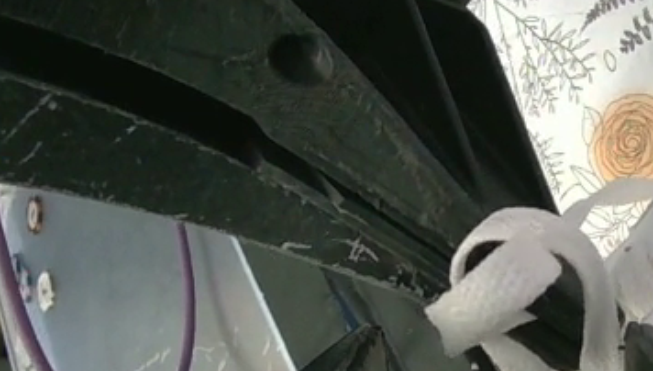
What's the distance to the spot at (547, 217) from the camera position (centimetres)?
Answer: Approx. 13.7 cm
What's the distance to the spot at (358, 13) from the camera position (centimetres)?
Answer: Approx. 16.0 cm
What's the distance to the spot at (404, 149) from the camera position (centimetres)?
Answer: Approx. 13.5 cm
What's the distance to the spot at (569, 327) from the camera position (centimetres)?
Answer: Approx. 14.4 cm
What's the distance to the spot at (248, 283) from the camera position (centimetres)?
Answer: Approx. 52.5 cm
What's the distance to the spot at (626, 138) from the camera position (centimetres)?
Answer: Approx. 29.5 cm
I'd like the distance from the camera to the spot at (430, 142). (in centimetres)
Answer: Approx. 15.5 cm
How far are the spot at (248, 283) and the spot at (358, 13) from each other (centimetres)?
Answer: Approx. 38.1 cm
